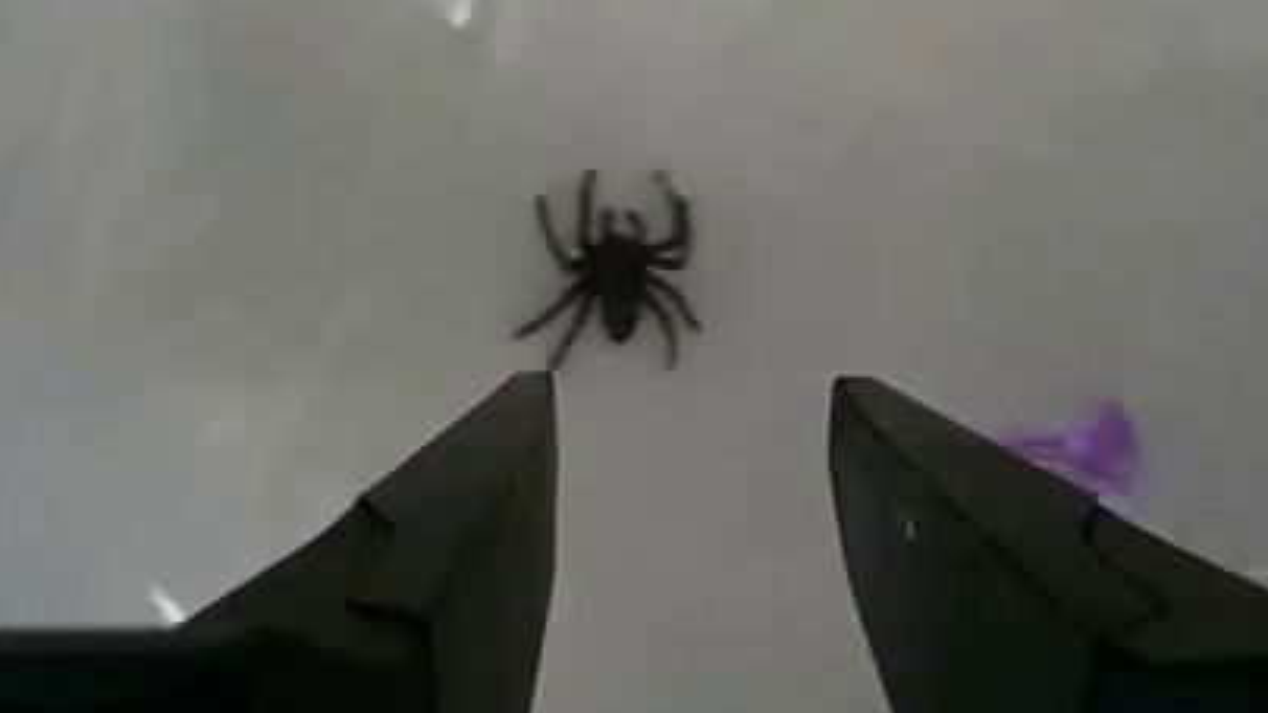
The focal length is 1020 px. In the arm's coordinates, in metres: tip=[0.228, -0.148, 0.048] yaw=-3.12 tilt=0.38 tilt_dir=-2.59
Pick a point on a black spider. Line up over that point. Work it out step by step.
Black spider: at (613, 265)
Where the gripper would land: (562, 315)
Gap right in the picture ≈ 0.008 m
Gap up in the picture ≈ 0.008 m
Picture right, in the arm's axes = (cos(yaw), sin(yaw)) = (cos(-3.12), sin(-3.12)) = (-1.000, -0.022)
Picture up, in the arm's axes = (-sin(yaw), cos(yaw)) = (0.022, -1.000)
Move = gap right × picture right + gap up × picture up = 0.008 × (-1.000, -0.022) + 0.008 × (0.022, -1.000) = (-0.008, -0.008) m
New position = tip + move = (0.228, -0.148) + (-0.008, -0.008) = (0.220, -0.156) m
Length of the move = √((-0.008)² + (-0.008)²) = 0.011 m
Already lined up (within 0.02 m)? 0.011 < 0.02, so yes
